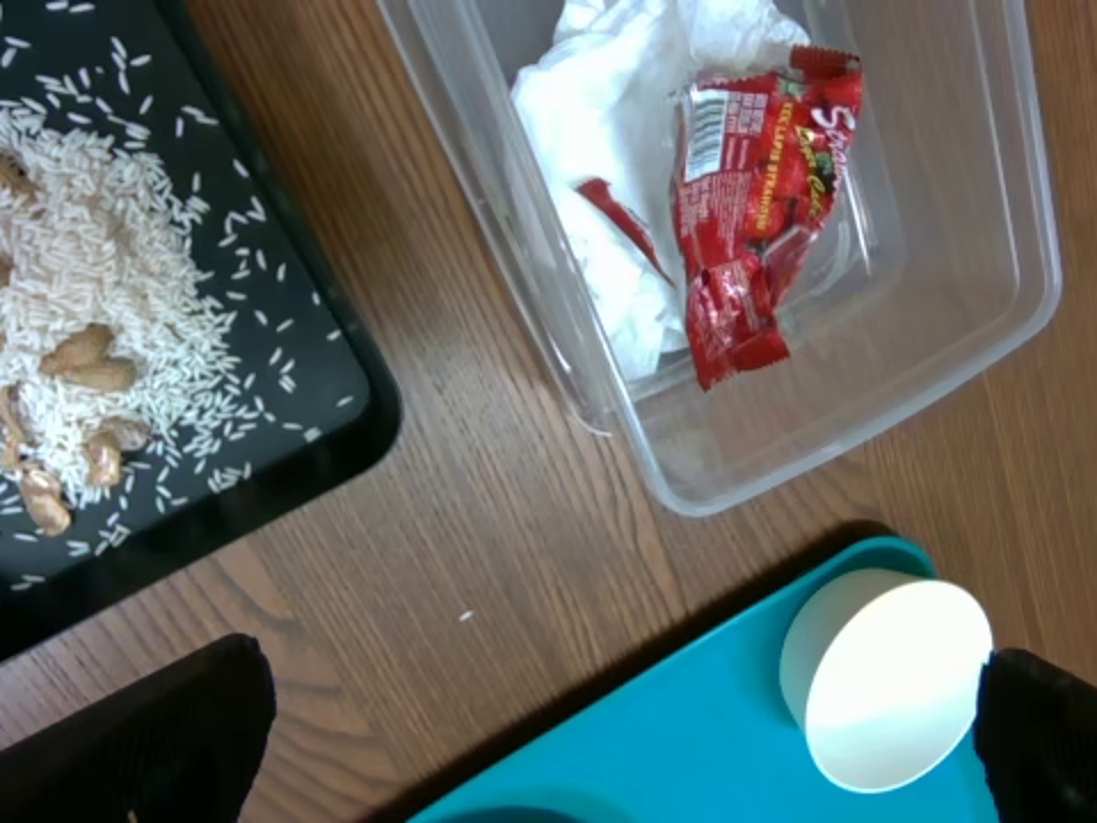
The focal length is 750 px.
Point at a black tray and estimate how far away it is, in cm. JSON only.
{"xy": [327, 424], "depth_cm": 29.9}
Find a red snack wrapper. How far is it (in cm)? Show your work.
Location: (750, 206)
Edge pixels: (749, 368), (774, 72)
Apparent size = √((774 - 749)² + (368 - 72)²) = 297 px
Real size ≈ 11.2 cm
Distance from the camera = focal length × real size / apparent size = 750 × 11.2 / 297 = 28.3 cm
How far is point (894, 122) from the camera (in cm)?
33.9
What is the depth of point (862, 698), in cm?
38.1
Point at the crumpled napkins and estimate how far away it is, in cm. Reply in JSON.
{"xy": [625, 115], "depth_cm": 28.1}
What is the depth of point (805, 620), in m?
0.392
